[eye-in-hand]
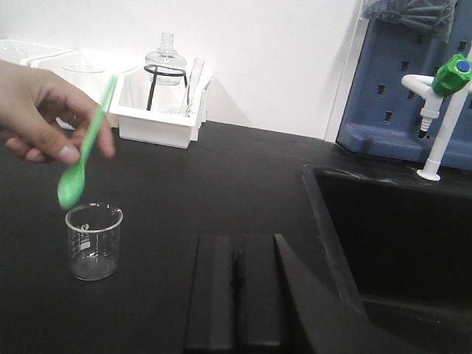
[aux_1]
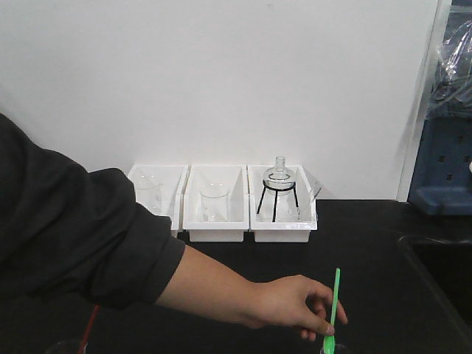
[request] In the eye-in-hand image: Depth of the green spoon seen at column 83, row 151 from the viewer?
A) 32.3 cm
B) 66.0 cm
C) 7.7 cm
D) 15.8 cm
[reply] A
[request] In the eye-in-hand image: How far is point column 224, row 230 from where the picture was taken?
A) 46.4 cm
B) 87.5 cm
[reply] A
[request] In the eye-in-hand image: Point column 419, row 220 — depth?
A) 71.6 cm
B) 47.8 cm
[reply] A
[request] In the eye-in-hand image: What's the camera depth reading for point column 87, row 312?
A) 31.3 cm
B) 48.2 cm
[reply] A
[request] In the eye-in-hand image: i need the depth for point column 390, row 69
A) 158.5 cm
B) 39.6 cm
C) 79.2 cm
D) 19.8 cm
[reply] C
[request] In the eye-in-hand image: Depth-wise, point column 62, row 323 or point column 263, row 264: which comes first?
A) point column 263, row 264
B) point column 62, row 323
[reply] A
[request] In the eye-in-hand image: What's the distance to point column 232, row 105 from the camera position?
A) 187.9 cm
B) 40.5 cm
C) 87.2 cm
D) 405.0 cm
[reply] C
